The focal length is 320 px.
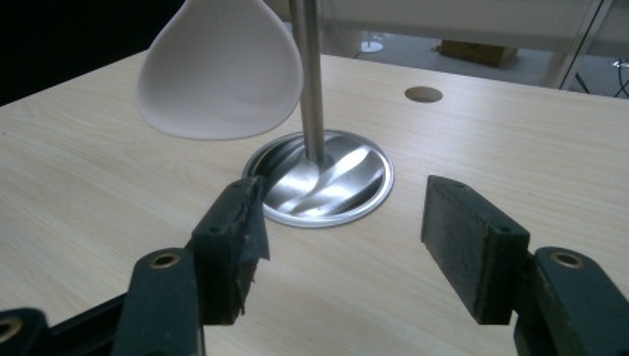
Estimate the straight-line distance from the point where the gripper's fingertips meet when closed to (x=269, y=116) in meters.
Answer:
0.083

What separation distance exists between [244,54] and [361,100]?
0.277 meters

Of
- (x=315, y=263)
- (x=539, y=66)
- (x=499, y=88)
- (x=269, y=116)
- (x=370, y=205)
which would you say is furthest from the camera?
(x=539, y=66)

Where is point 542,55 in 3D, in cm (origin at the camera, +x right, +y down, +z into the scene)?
(152.4, -81.5, 213.5)

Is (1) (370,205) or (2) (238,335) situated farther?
(1) (370,205)

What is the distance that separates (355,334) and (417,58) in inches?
90.38

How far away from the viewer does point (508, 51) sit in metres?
2.023

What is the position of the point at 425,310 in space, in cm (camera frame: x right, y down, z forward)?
(7.3, 8.7, 21.0)

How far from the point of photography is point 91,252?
0.263 meters

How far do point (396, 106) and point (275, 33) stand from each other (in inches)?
10.97

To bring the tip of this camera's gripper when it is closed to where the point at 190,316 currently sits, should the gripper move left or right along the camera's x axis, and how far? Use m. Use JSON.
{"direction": "left", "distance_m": 0.028}

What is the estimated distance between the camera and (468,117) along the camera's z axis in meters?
0.386

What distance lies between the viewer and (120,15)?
774mm

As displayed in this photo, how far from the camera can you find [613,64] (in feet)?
5.788

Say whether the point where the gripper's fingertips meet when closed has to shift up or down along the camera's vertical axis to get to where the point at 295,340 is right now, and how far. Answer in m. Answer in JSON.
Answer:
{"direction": "down", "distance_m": 0.095}

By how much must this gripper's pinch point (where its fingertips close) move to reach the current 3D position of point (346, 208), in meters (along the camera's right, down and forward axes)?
(0.019, 0.020, 0.164)

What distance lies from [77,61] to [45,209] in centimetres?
57.3

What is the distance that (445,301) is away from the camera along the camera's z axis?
213 millimetres

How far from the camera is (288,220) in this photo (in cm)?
27.3

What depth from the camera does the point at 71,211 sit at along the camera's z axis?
302mm

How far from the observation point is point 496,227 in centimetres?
6.9

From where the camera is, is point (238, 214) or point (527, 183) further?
point (527, 183)

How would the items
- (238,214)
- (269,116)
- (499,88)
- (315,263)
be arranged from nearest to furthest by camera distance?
1. (238,214)
2. (269,116)
3. (315,263)
4. (499,88)

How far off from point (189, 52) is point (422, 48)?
98.40 inches

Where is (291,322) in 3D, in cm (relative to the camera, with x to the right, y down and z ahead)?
(-1.5, 9.4, 20.9)

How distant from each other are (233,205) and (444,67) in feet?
7.559

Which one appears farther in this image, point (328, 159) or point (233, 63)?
point (328, 159)
